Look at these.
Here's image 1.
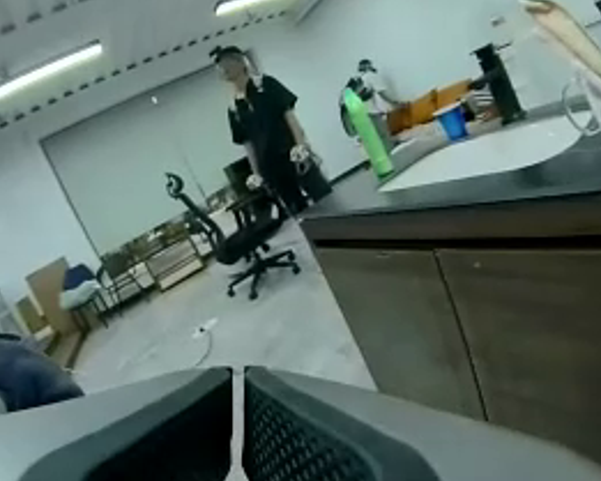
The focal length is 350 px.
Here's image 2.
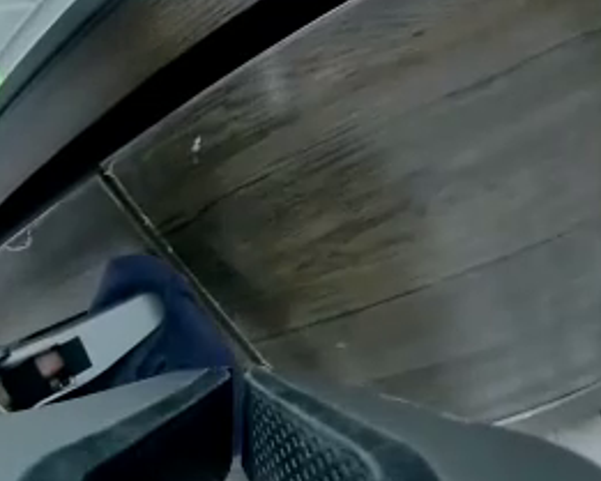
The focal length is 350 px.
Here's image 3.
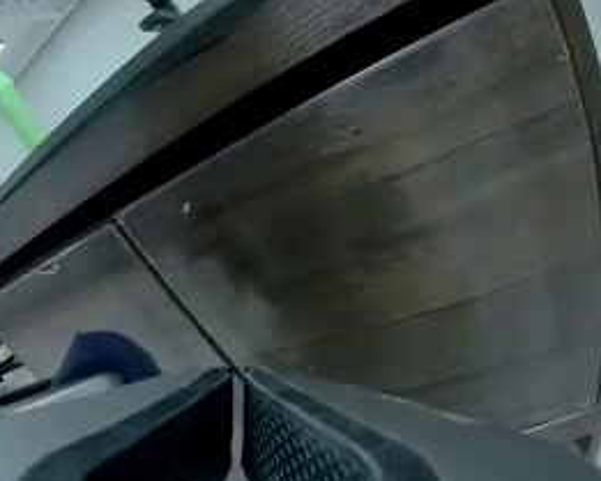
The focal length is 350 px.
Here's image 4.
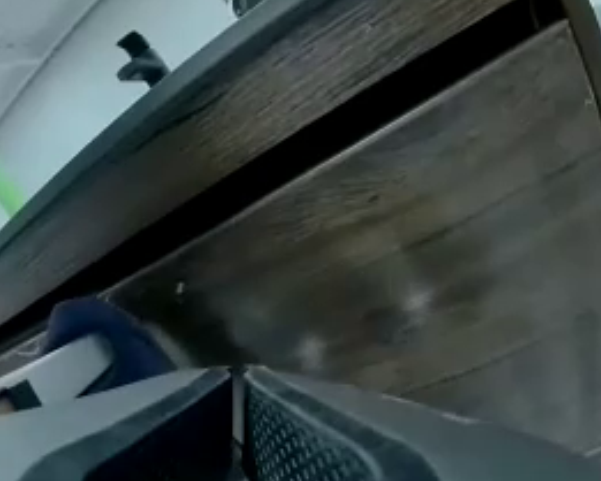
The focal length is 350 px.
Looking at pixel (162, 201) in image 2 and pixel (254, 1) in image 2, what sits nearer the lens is pixel (254, 1) in image 2.
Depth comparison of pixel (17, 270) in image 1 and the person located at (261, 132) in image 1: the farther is pixel (17, 270) in image 1.
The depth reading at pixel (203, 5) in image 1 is 3.45 m.
